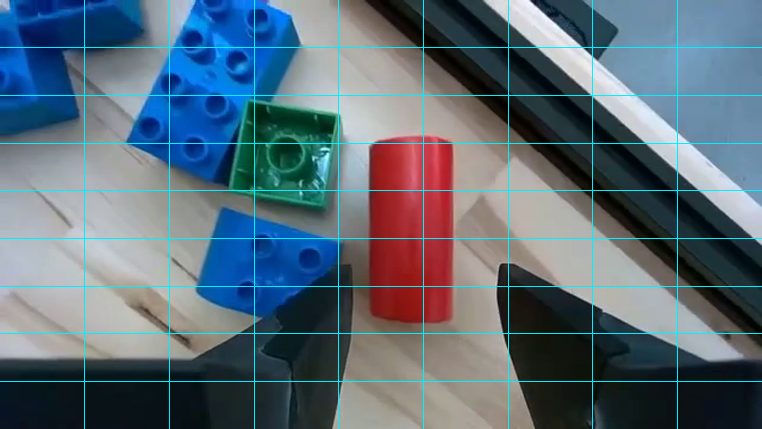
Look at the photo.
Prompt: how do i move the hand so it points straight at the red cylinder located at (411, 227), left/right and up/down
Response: left by 0.3 centimetres; up by 0.9 centimetres

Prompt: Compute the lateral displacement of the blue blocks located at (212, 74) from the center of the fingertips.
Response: left by 7.0 centimetres

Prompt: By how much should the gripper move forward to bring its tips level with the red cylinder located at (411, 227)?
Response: 1.9 centimetres

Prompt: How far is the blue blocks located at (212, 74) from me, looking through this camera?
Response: 13.0 centimetres

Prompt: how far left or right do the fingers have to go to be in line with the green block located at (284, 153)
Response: left by 4.6 centimetres

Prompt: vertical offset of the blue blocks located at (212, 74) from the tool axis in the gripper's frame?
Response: up by 5.5 centimetres

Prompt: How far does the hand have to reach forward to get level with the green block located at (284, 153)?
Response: 3.5 centimetres

